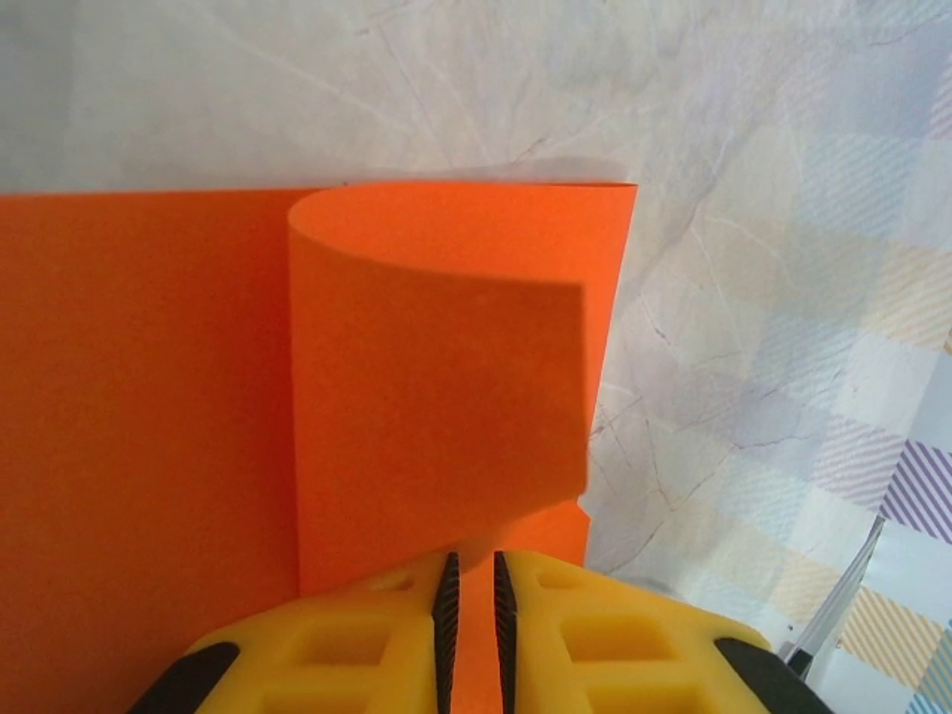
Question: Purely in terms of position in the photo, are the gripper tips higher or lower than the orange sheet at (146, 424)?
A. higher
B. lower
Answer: B

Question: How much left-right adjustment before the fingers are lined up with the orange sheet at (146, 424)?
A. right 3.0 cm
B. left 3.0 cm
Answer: B

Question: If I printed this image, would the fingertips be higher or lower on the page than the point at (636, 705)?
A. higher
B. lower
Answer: A

